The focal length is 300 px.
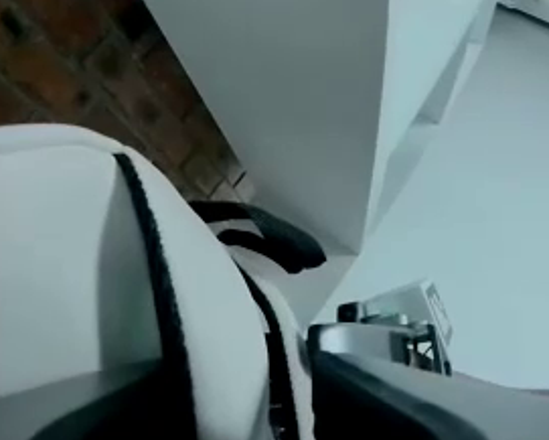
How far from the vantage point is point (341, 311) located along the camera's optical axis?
26.6 cm

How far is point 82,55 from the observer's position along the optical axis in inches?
10.71

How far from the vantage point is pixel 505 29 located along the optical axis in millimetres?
1016

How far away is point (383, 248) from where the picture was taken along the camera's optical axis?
2.708 ft

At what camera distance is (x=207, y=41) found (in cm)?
24.7

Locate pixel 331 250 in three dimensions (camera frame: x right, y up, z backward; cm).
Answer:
(10.0, -5.4, -53.6)

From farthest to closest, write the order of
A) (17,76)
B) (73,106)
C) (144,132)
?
1. (144,132)
2. (73,106)
3. (17,76)

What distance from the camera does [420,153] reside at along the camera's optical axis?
1.820 ft

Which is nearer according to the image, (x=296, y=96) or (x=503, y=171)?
(x=296, y=96)

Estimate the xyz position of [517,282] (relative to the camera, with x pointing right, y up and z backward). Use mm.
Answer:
(656, -174, -704)

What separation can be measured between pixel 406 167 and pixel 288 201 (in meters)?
0.23

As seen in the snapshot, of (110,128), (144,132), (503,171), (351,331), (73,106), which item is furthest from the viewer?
(503,171)

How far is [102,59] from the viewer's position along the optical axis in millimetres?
293

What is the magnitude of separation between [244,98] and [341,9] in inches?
7.05

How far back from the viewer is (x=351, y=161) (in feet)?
0.90

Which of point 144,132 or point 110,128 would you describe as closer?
point 110,128

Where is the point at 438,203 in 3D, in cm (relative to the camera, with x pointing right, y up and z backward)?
(47.6, 4.5, -83.2)

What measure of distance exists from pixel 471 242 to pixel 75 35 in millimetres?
950

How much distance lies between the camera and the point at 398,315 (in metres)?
0.23

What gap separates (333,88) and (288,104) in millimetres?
66

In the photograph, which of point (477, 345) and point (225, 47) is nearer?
point (225, 47)

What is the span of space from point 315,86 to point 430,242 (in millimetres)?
729

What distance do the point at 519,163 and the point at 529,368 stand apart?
600mm
